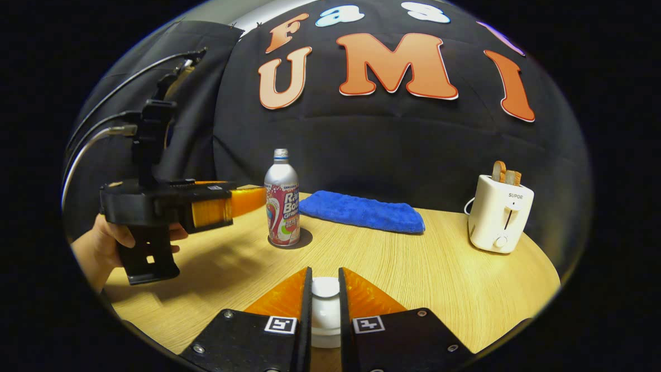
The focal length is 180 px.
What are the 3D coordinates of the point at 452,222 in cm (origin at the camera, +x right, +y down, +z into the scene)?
(34.6, 11.2, 40.8)

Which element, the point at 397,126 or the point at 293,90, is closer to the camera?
the point at 397,126

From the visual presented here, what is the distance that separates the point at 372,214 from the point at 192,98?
114.2cm

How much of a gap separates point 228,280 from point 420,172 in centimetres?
54.6

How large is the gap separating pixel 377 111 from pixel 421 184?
0.28 m

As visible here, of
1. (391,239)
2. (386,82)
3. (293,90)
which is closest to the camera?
(391,239)

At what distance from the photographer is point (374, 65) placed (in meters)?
0.43

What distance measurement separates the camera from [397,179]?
0.52m

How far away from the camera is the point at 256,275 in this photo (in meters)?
0.23

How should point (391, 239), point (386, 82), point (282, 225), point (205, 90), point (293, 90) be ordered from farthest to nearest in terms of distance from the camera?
point (205, 90) → point (293, 90) → point (386, 82) → point (391, 239) → point (282, 225)

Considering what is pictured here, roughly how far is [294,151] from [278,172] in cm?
39.3

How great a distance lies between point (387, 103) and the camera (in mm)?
461

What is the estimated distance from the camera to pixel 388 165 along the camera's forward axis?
52.0cm

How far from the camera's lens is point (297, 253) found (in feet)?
0.98

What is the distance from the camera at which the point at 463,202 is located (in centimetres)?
43.9

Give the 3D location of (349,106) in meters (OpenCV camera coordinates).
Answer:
(0.062, -0.288, 0.520)

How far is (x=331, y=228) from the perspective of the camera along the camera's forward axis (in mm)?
407

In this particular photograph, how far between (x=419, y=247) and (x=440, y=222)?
169 mm

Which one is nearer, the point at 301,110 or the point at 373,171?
the point at 373,171

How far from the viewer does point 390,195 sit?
1.790ft

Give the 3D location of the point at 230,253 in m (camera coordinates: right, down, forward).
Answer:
(-0.187, 0.143, 0.274)

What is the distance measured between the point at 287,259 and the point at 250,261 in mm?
65

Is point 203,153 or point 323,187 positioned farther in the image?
point 203,153
